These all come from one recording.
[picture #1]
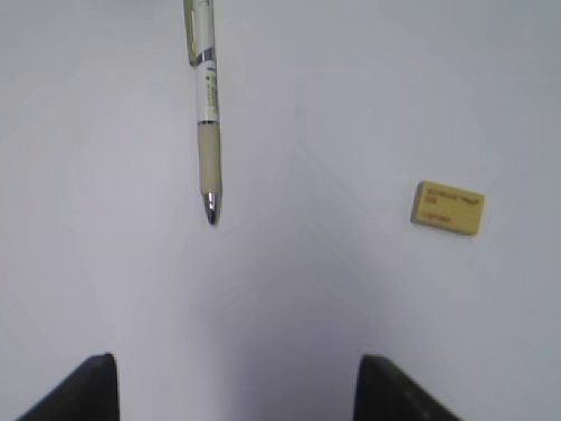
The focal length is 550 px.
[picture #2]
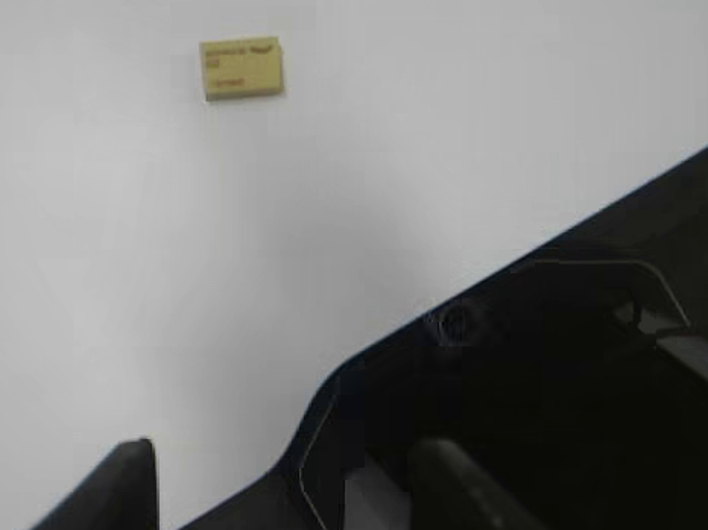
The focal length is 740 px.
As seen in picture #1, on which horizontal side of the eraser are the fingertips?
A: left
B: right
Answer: A: left
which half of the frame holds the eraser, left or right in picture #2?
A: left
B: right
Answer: A: left
